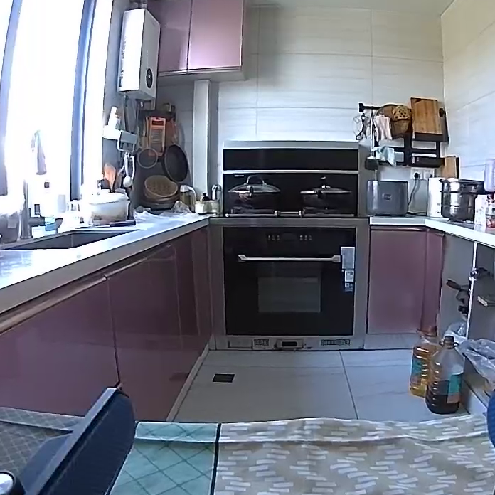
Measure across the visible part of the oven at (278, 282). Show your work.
Actual size ~ 86.2 cm
Edge pixels: (214, 282), (367, 283)
Size in the image = sqrt((367 - 214)**2 + (283 - 282)**2) = 153 px
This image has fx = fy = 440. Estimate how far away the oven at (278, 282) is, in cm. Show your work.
Distance = focal length * actual size / size in the image = 440 * 86.2 / 153 = 247.9 cm
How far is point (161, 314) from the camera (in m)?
1.542
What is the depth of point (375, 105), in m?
2.795
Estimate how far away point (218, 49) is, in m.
2.450
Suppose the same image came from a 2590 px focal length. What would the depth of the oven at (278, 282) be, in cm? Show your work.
Distance = focal length * actual size / size in the image = 2590 * 86.2 / 153 = 1459.2 cm
